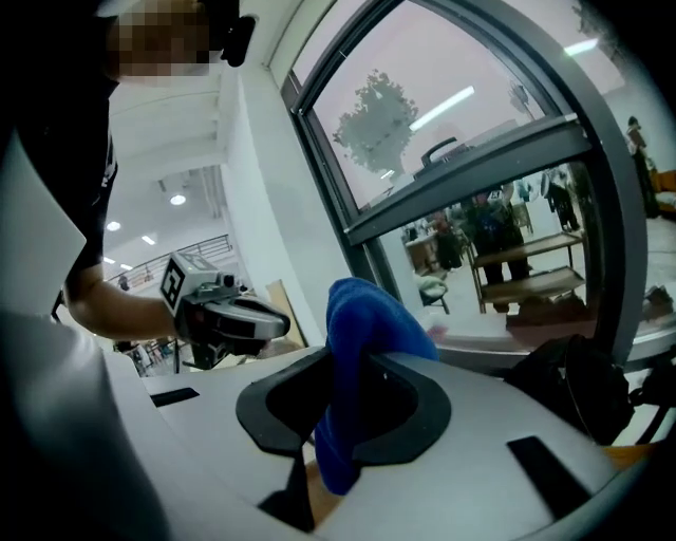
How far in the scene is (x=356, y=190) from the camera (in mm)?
664

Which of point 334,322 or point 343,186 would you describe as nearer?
point 334,322

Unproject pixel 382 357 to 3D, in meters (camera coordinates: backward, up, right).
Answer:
(-0.081, -0.050, 0.021)

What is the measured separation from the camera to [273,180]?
59.4 cm

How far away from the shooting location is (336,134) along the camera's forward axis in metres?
0.621

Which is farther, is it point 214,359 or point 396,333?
point 214,359

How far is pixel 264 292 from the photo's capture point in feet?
4.998

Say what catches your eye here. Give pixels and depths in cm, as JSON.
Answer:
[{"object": "blue cloth", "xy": [363, 312], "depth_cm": 9.7}]

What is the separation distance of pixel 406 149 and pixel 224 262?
7127 millimetres

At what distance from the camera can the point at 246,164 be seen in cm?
71.2

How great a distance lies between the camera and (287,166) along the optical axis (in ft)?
2.088

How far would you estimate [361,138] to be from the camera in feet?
1.779

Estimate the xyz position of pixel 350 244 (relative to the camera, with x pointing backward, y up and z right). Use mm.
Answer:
(-742, 113, 20)

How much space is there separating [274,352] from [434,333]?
922 millimetres

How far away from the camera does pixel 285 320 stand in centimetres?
17.7

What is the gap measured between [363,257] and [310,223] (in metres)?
0.302

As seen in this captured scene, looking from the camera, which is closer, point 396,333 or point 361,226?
point 396,333

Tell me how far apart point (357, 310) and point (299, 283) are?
0.538 metres
